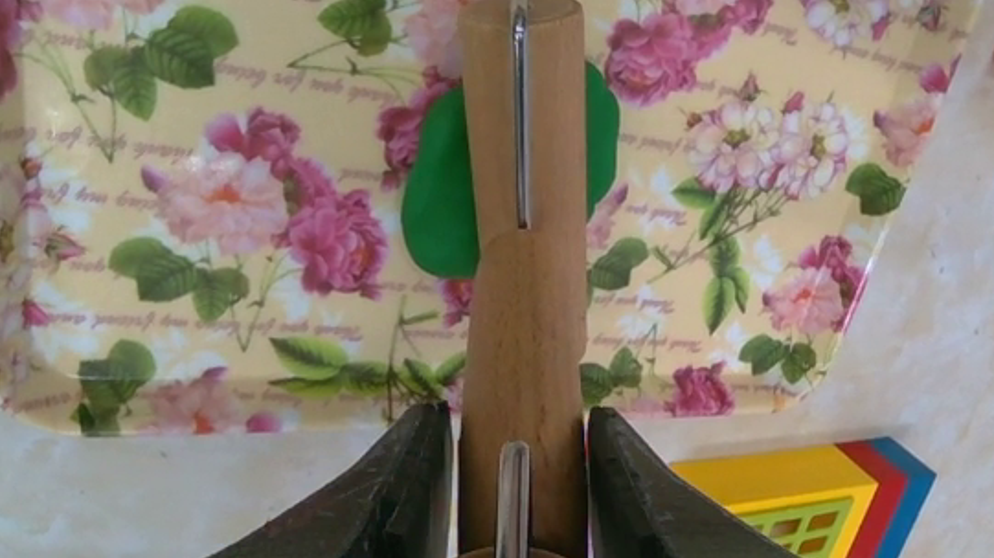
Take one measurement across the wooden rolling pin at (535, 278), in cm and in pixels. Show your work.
Physical span: about 2.3 cm
Edges: (476, 278), (585, 278)
Span in the image = 585 - 476 = 109 px
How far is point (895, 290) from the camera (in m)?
0.350
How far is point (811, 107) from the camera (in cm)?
28.2
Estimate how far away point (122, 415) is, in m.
0.228
